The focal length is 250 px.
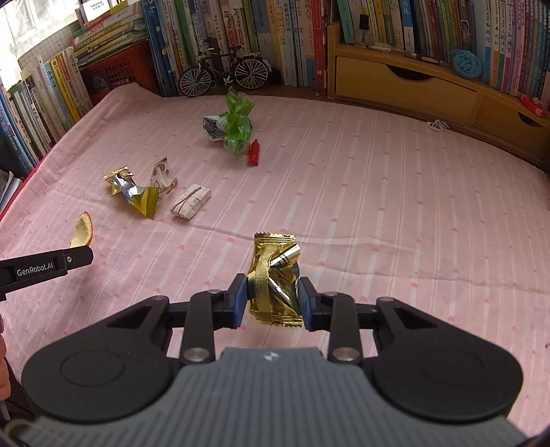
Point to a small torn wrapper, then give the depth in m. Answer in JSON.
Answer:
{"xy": [162, 174], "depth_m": 0.285}

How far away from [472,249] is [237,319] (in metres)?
0.25

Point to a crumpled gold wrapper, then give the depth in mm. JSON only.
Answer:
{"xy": [275, 279], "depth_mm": 143}

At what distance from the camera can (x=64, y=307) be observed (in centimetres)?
21.3

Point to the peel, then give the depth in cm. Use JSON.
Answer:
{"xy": [83, 234], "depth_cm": 21.3}

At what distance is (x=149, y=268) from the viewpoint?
0.24 meters

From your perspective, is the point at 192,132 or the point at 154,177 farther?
the point at 192,132

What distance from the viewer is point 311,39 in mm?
355

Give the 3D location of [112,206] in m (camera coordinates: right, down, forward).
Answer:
(-0.215, -0.017, 0.296)

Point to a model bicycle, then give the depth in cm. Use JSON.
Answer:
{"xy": [223, 71], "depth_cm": 43.8}

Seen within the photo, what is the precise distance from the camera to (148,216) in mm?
272

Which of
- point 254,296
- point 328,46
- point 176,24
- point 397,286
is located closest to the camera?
point 254,296

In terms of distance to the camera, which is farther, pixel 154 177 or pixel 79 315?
pixel 154 177

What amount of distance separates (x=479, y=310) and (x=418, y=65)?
342mm

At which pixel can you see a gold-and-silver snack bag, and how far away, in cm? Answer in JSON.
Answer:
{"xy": [136, 193], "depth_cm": 26.9}

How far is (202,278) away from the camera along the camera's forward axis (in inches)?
8.87

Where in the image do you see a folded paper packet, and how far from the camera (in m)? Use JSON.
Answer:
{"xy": [191, 205], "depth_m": 0.263}

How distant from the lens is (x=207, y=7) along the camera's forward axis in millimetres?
339

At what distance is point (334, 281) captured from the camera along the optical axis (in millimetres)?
211

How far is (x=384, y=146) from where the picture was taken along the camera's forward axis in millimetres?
307

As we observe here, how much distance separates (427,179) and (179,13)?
0.50 m

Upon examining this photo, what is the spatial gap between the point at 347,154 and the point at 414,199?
102mm

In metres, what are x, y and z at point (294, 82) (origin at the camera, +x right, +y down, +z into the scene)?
(0.040, -0.256, 0.434)
